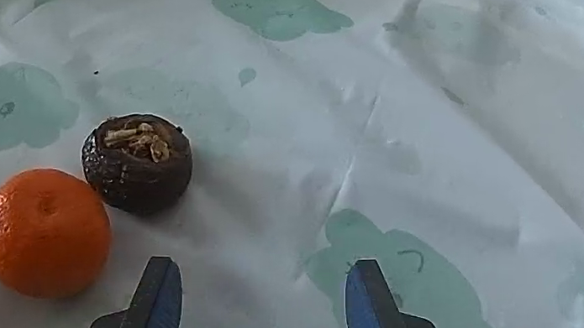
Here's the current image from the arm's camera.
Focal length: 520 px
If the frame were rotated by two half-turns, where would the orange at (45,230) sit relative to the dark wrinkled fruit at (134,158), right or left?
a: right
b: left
b

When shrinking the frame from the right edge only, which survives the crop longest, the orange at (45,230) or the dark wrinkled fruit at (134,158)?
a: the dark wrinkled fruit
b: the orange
b

